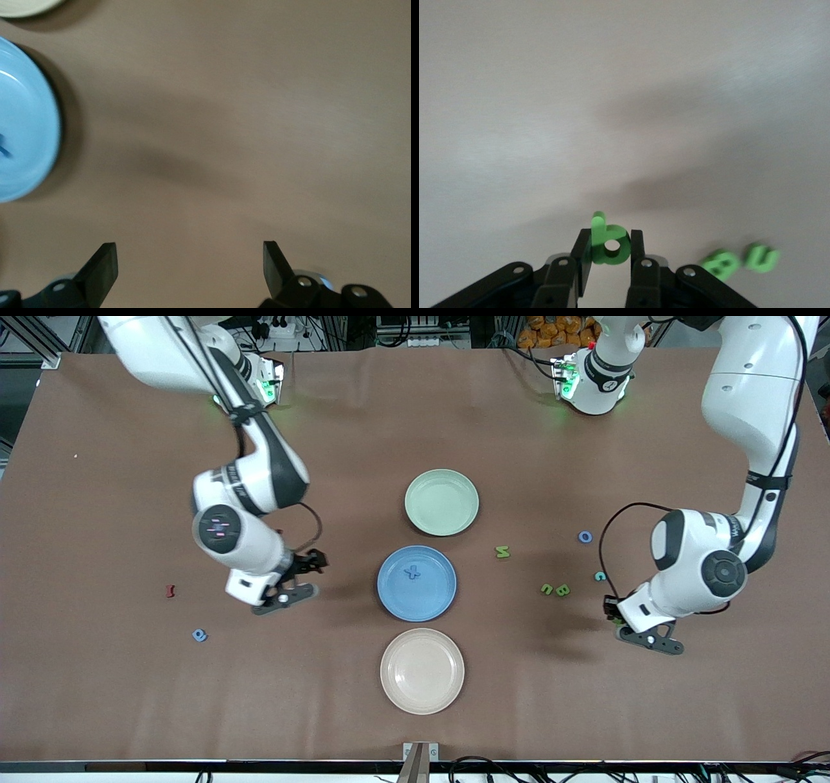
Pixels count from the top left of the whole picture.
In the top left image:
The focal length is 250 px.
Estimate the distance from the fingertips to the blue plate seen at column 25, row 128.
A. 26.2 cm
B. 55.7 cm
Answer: A. 26.2 cm
